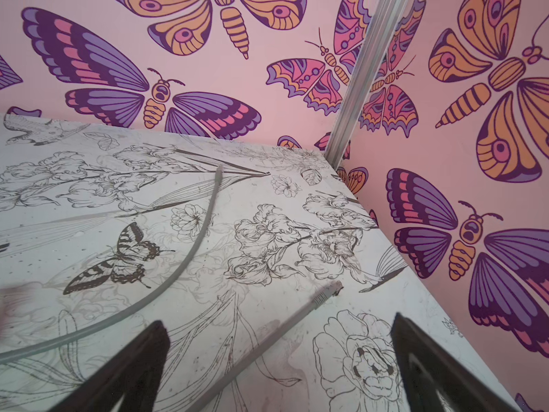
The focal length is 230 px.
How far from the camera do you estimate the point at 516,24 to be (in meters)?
0.26

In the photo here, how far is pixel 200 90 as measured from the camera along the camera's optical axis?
44.6cm

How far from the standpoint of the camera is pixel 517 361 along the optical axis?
25.9cm

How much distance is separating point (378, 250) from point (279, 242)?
0.499 feet

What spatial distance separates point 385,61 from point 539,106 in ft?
0.91

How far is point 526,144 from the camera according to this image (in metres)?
0.25

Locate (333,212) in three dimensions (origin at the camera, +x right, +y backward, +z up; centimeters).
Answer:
(10.0, -39.1, -0.9)

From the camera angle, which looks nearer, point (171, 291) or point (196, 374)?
point (196, 374)

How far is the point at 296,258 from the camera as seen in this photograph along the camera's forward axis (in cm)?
29.6

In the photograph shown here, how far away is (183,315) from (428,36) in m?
0.50

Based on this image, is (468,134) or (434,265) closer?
(468,134)

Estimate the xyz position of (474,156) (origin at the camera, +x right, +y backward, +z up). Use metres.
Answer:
(0.265, -0.299, 0.061)

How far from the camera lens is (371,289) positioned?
0.934 ft

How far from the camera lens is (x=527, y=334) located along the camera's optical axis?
0.25 meters

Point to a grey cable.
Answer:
(277,331)

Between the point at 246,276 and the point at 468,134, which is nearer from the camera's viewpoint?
the point at 246,276

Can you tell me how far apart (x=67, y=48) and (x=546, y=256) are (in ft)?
2.25

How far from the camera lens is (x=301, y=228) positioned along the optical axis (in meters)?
0.34
